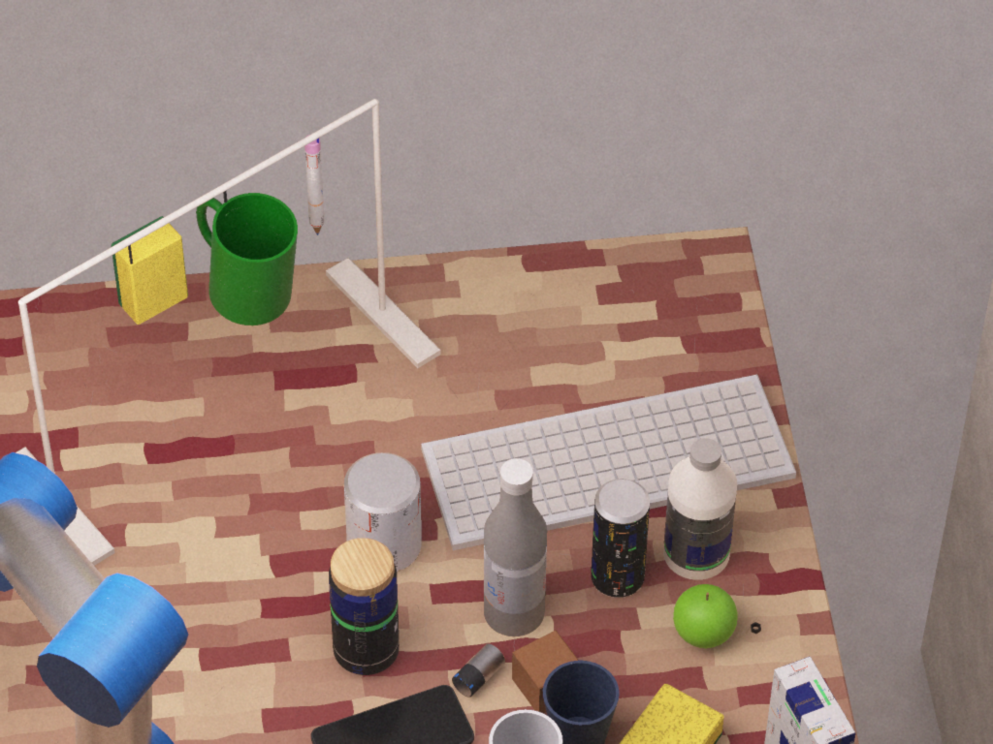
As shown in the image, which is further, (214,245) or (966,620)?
(966,620)

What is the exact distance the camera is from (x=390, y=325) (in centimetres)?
342.8

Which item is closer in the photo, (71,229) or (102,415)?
(102,415)

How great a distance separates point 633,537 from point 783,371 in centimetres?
143.2

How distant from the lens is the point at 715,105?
4858mm

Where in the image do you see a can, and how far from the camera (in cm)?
(620,538), 314.7 cm

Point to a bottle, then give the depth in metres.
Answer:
[515, 555], 3.094 metres

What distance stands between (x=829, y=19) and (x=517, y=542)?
2.064 meters

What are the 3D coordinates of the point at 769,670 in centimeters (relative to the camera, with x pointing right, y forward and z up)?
(26.5, 318.0, -29.0)

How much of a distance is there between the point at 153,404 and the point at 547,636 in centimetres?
51.4

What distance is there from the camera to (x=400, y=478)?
3.184m

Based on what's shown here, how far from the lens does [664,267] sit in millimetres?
3495

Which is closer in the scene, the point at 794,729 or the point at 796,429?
the point at 794,729

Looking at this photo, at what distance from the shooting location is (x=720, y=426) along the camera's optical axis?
334.2 cm

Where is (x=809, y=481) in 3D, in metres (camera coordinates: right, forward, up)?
(0.422, 4.431, -0.149)

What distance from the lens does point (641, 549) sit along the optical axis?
3178 mm

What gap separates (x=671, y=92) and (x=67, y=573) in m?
2.264

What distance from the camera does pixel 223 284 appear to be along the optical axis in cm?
315.3

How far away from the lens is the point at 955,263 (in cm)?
467.2
